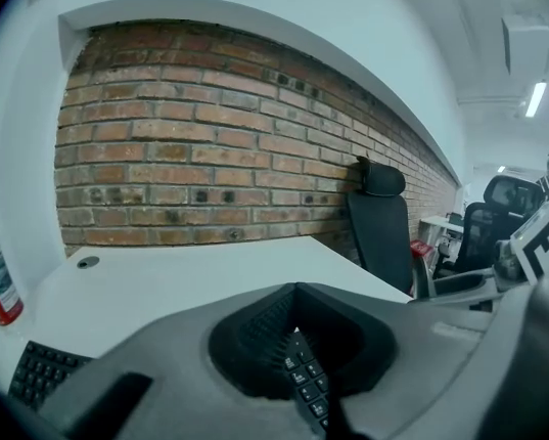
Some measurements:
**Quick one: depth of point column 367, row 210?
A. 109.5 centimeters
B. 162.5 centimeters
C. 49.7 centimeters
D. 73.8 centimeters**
C

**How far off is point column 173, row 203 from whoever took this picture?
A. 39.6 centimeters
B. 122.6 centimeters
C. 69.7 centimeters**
A

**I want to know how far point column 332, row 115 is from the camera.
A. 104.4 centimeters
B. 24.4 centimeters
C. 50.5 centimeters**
C

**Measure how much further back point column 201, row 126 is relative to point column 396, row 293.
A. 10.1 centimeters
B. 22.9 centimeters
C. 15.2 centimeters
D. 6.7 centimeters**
A

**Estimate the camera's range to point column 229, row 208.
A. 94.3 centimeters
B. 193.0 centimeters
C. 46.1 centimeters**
C

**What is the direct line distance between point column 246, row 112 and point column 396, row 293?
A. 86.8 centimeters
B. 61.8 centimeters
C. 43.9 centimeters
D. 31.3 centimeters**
B

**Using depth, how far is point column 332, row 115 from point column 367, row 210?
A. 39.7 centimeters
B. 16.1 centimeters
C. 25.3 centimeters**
A

